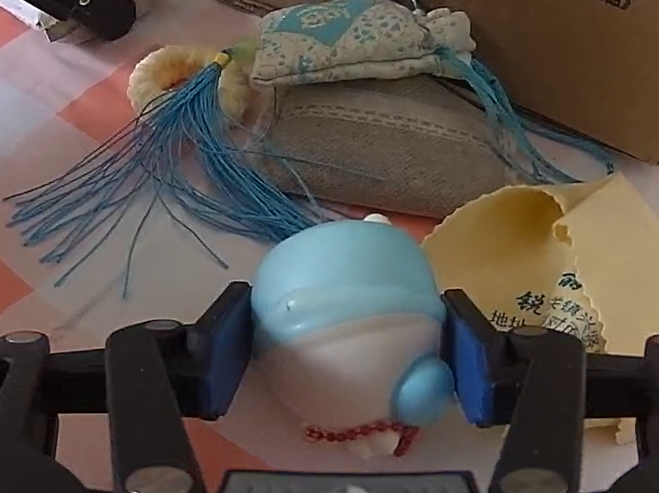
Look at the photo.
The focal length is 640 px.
Before I do anything, I need to know how wide the blue-and-white soft toy is. Use cm. Round it. Just the number. Answer: 4
Please tell me whether the blue-and-white soft toy or the yellow cloth at (580,259) is farther from the camera. Answer: yellow cloth
Judging from the image, how far is the yellow cloth at (580,259) from the box at (604,39)? Use cm. Round it. Just the number. Answer: 9
Depth reading at the box at (604,39)? Use cm. Round it. Just the number. Answer: 20
